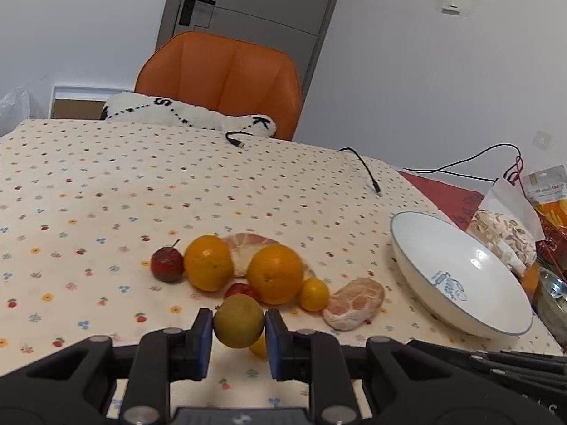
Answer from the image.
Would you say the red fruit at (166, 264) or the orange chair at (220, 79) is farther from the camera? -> orange chair
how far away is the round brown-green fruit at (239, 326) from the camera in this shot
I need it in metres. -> 0.143
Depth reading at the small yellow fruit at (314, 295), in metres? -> 0.244
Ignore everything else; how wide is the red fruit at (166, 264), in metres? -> 0.024
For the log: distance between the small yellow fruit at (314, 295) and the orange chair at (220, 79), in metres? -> 0.862
